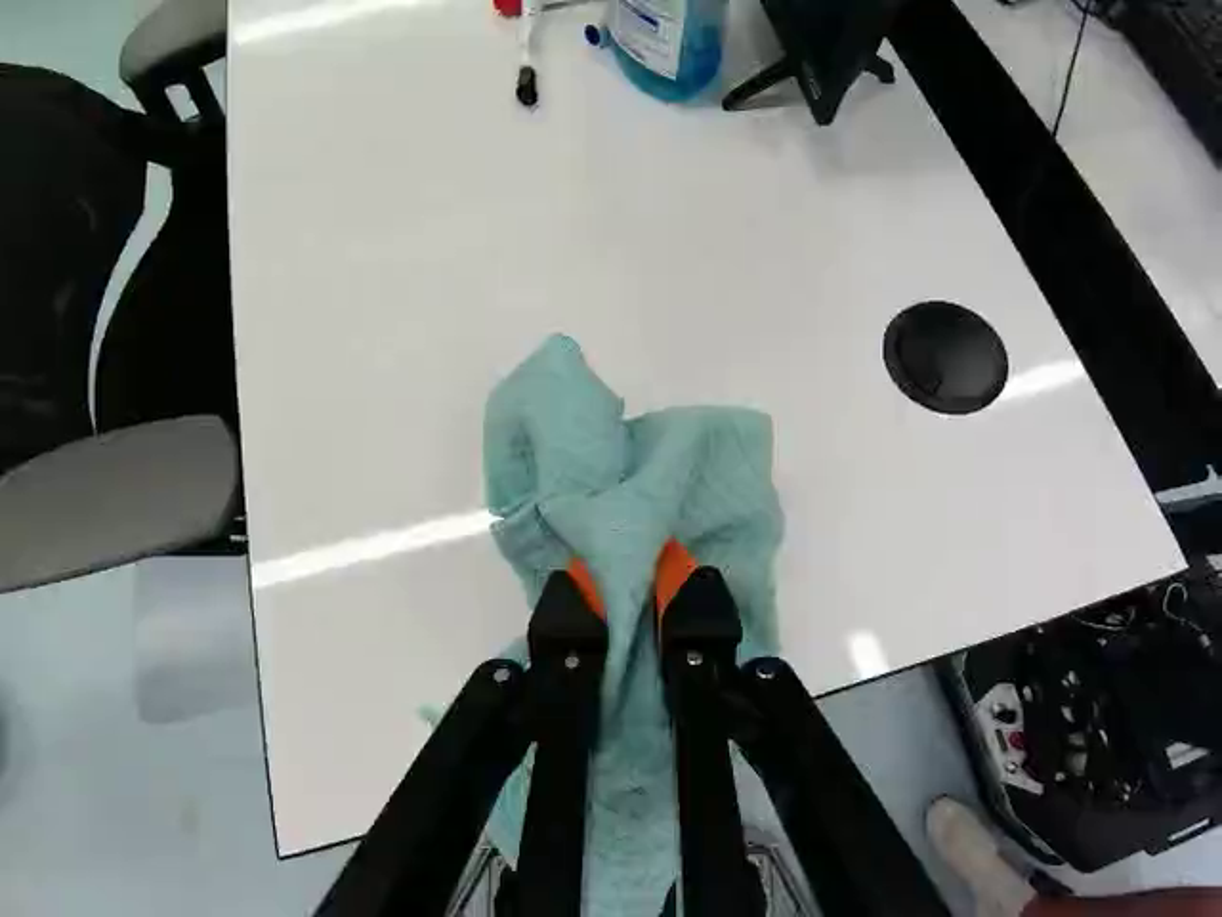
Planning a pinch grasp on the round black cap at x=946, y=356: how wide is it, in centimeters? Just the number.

9.0

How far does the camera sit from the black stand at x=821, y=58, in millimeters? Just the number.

308

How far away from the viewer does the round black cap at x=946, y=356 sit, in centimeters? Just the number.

32.7

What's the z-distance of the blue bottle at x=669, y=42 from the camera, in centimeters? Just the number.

34.3

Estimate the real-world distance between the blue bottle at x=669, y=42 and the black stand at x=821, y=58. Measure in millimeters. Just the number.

116

